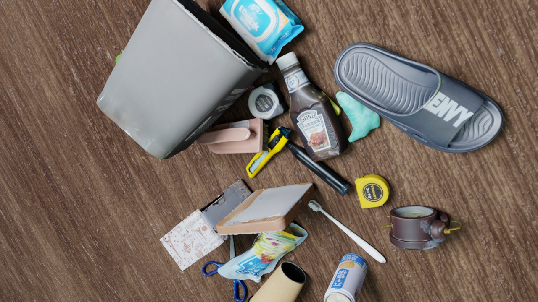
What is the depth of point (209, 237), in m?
0.68
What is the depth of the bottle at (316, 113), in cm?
67.7
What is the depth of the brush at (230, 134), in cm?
74.1
